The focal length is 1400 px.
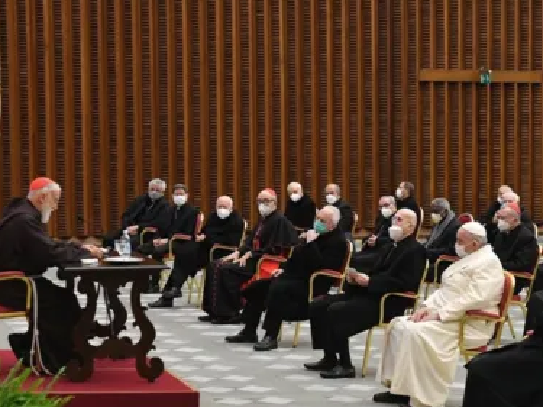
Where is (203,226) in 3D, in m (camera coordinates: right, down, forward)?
(-0.67, 0.23, 13.89)

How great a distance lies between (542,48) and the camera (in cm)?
2207

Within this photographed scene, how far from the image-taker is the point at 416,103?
70.4 feet

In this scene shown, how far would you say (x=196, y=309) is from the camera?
13.4 metres

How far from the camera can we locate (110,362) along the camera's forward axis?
361 inches

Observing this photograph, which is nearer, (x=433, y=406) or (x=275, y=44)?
(x=433, y=406)

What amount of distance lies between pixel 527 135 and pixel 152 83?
6.20m

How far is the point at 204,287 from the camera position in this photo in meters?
12.8

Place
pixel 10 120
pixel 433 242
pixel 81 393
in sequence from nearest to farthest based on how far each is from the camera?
pixel 81 393 < pixel 433 242 < pixel 10 120

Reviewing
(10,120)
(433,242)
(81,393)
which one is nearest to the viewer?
(81,393)

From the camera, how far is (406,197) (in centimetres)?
1665

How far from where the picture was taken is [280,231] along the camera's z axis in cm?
1198

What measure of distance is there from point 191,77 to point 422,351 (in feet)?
41.2

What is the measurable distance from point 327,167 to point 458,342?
12746 millimetres

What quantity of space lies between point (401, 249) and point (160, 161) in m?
10.9

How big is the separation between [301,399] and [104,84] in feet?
38.4

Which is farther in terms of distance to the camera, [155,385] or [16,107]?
[16,107]

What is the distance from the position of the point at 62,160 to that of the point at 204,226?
6.24 meters

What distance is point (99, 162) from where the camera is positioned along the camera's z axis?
777 inches

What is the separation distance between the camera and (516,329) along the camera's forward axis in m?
12.0

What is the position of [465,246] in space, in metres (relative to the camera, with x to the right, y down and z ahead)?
(1.17, 0.26, 8.37)

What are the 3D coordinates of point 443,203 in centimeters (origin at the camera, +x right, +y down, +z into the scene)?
(175, 0, 1410)

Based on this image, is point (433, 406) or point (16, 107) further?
point (16, 107)
